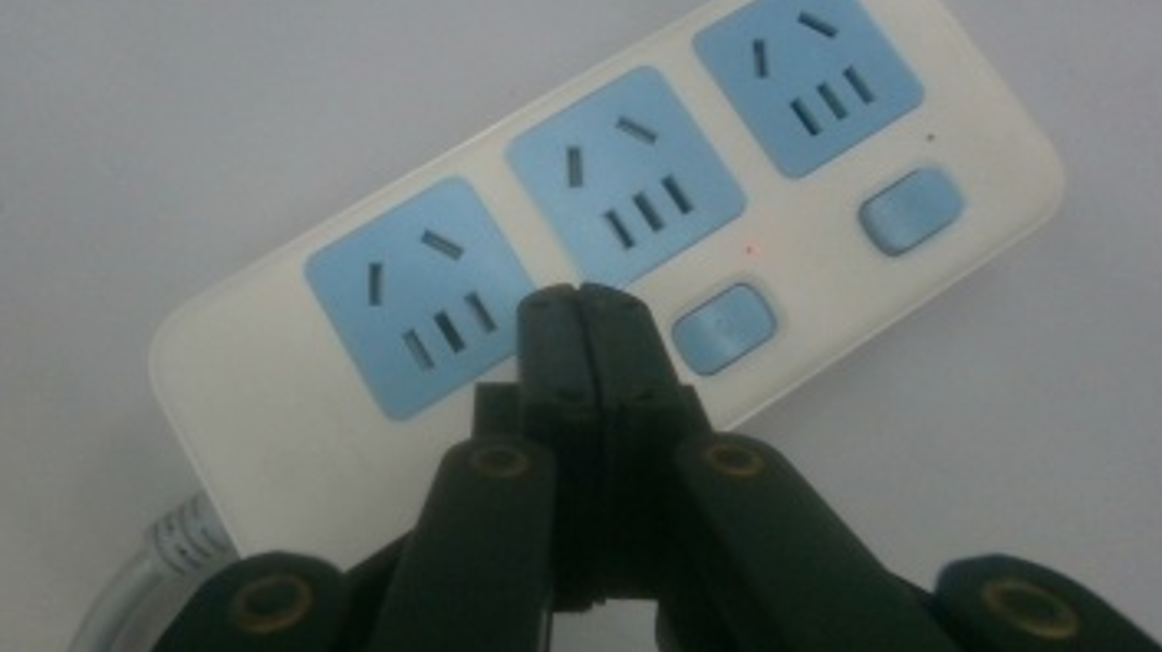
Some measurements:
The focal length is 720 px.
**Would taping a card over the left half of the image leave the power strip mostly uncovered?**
yes

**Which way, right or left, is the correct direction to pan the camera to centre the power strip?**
right

